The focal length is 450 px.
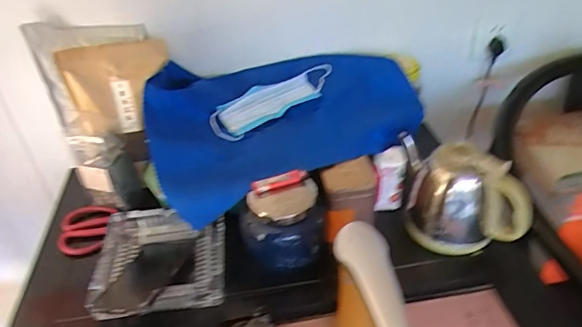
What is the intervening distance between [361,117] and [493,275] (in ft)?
1.094

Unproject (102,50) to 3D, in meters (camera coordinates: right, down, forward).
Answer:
(-0.287, -0.171, 0.677)

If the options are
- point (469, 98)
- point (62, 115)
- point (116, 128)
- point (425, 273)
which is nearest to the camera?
point (425, 273)

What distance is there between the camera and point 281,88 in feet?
2.650

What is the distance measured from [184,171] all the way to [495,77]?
26.64 inches

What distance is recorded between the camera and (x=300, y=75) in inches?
32.12

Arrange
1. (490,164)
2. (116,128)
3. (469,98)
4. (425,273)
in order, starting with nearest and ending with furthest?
(490,164) → (425,273) → (116,128) → (469,98)

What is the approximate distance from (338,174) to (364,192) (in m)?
0.047

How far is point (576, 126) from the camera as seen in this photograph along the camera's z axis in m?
0.879

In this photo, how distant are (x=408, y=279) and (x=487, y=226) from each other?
5.59 inches

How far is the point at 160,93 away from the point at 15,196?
52.5 cm

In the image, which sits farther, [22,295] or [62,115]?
[22,295]

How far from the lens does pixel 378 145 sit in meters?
0.759

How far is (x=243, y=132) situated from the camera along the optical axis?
0.761m

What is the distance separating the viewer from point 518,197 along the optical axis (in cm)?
61.8

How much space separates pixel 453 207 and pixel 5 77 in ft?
2.885

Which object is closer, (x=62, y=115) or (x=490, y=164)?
(x=490, y=164)

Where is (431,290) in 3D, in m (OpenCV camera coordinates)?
(0.210, 0.190, 0.671)

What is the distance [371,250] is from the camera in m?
0.501

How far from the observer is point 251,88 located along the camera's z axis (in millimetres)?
799

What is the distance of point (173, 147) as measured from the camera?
0.794m

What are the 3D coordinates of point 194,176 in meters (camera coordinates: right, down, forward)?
(-0.178, 0.023, 0.822)

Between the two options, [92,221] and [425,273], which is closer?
[425,273]
